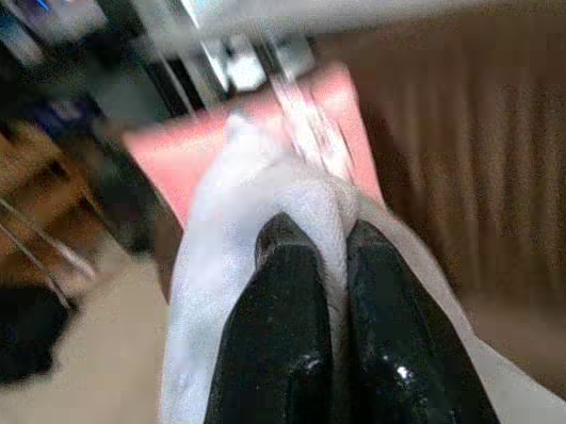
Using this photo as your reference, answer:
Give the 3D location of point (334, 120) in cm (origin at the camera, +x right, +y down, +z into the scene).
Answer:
(5.7, -10.1, 47.3)

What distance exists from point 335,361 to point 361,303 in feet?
0.04

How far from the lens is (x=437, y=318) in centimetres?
6.6

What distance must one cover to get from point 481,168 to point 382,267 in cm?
46.0

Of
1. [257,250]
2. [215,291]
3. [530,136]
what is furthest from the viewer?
[530,136]

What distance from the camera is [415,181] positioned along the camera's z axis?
20.78 inches

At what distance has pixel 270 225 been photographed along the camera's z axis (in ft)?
0.28

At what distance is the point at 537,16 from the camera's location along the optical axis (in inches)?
16.43

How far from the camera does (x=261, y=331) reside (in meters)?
0.06

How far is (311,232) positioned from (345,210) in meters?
0.01

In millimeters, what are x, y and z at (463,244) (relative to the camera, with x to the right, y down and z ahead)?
(225, 41, 533)

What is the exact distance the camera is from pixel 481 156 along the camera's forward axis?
18.68 inches

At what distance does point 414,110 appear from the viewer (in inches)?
19.71

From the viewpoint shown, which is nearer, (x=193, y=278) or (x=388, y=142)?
(x=193, y=278)

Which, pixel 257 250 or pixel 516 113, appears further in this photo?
pixel 516 113

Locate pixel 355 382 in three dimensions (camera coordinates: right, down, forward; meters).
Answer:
(0.011, 0.026, 0.067)

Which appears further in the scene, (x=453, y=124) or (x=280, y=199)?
(x=453, y=124)

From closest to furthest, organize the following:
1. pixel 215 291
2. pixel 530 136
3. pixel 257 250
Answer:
pixel 257 250
pixel 215 291
pixel 530 136

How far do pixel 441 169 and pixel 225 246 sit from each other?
445mm

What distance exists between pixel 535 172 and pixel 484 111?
83 millimetres

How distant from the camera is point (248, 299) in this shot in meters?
0.07

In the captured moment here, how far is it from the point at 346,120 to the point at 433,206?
0.15m

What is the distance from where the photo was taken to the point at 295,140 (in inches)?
18.16
